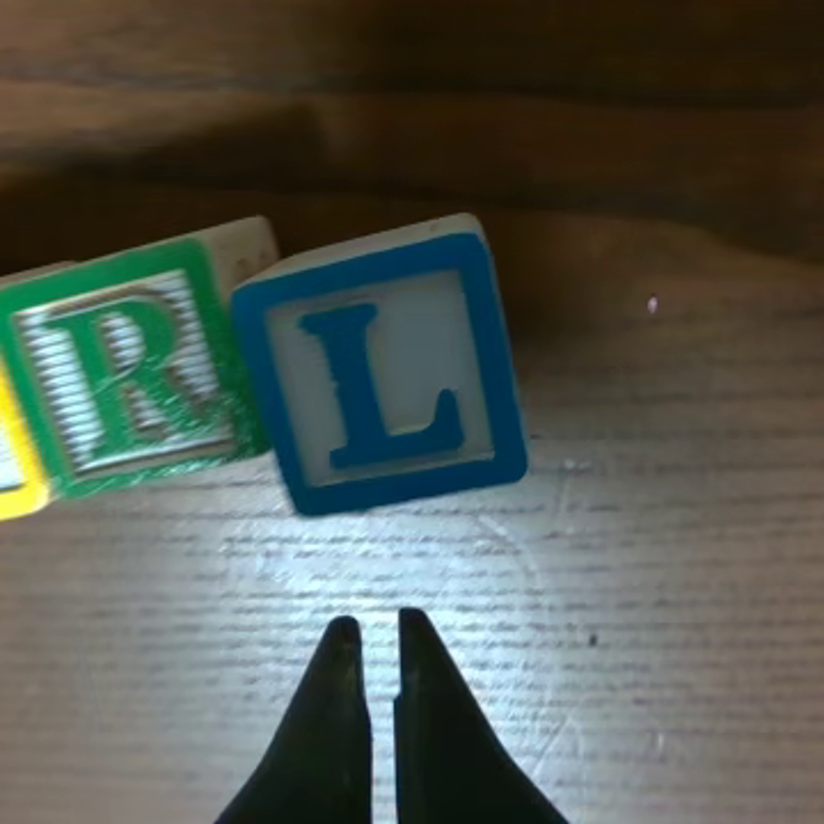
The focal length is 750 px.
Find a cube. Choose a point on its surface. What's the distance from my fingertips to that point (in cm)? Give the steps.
Where the fingertips would meet: pixel (357, 681), depth ≈ 9.5 cm
Cube: pixel (369, 321), depth ≈ 8.5 cm
Forward = object depth - fingertip depth = 8.5 - 9.5 = -1.0 cm
Right of the fingertips ≈ 0.1 cm
Down from the fingertips ≈ -4.5 cm
Distance = √(forward² + right² + down²) = √((-1.0)² + 0.1² + (-4.5)²) = 4.6 cm
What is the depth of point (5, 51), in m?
0.11
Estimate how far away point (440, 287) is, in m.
0.08
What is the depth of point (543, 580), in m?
0.12
